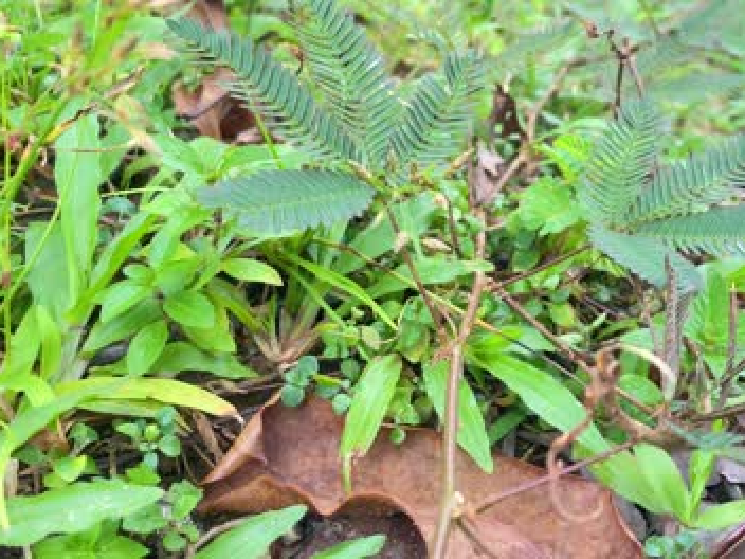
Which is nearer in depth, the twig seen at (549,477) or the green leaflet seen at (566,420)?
Going with the twig.
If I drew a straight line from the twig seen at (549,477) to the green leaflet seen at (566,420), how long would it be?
About 66 millimeters.
